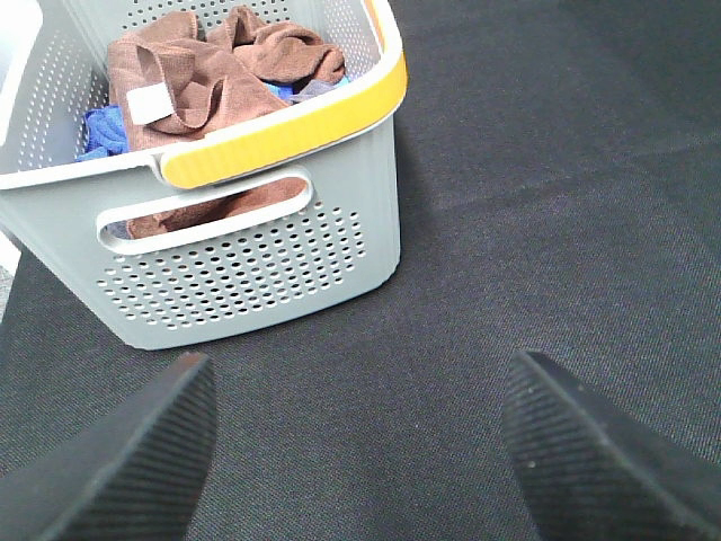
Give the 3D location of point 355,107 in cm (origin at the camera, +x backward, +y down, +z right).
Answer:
(-28.4, -7.1, -0.2)

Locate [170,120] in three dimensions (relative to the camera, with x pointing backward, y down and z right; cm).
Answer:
(-43.7, -9.8, -14.7)

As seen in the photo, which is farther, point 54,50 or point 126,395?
point 54,50

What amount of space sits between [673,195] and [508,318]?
0.181m

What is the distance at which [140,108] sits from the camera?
1.434 ft

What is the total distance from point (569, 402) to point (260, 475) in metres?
0.302

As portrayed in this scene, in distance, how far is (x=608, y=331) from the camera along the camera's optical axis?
0.385 metres

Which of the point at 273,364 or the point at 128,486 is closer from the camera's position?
the point at 128,486

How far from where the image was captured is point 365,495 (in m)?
0.337

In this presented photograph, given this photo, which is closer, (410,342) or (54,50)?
(410,342)

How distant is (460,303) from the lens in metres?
0.415

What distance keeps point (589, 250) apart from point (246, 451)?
290 millimetres

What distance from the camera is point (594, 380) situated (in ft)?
1.196

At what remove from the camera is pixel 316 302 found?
0.408 meters

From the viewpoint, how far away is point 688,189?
45.7 cm

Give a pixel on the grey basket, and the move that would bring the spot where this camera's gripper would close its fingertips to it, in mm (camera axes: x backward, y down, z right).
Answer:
(248, 264), offset (-235, -20, -70)

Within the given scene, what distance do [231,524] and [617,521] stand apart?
312 millimetres

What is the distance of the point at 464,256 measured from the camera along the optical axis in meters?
0.443
